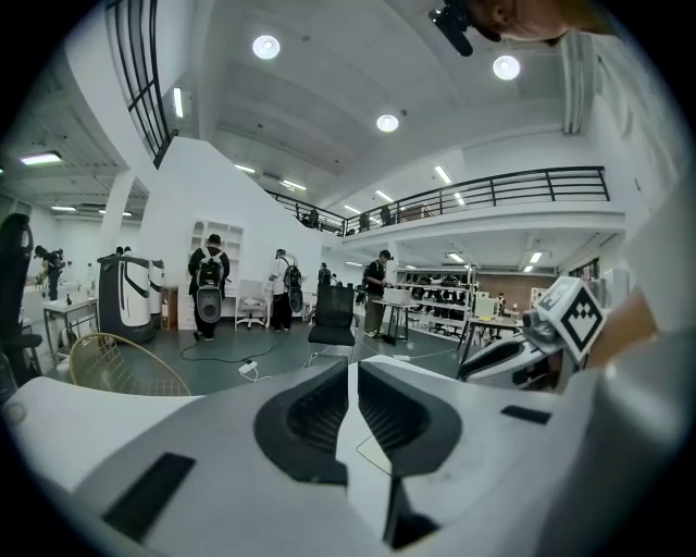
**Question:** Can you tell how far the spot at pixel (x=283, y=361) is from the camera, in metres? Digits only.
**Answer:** 1.82

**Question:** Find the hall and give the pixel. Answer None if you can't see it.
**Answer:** (x=208, y=288)

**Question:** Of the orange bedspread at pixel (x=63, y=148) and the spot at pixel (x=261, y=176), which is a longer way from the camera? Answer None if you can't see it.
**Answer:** None

